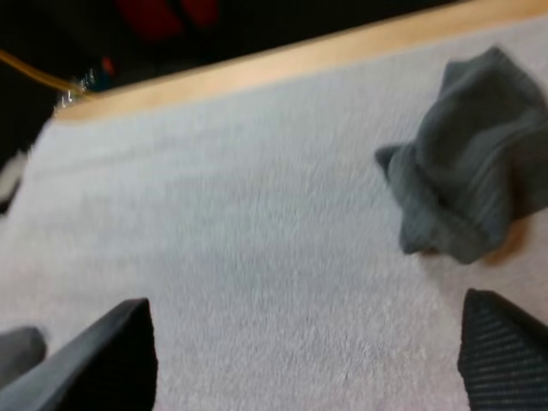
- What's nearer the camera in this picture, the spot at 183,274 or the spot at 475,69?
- It's the spot at 475,69.
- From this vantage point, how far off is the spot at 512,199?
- Depth: 16 in.
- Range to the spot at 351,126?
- 22 in, roughly.
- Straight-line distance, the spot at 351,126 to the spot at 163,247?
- 10 in
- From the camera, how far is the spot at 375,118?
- Estimated at 21 in.
